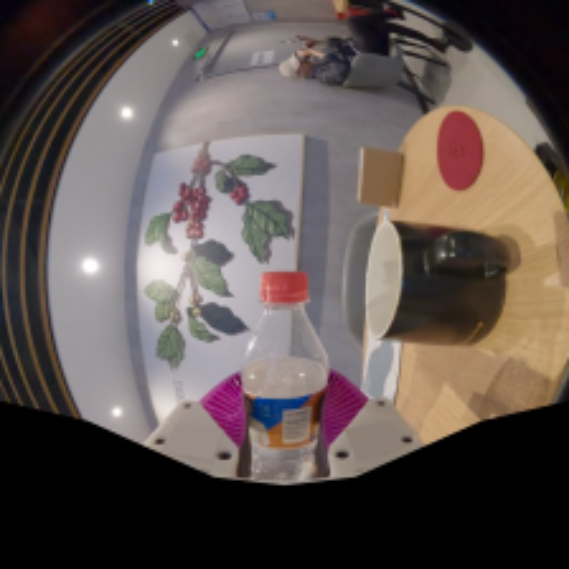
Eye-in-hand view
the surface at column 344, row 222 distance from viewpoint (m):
1.3
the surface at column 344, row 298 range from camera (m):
1.2
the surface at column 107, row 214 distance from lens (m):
1.3
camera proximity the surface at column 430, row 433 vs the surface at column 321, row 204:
surface at column 430, row 433
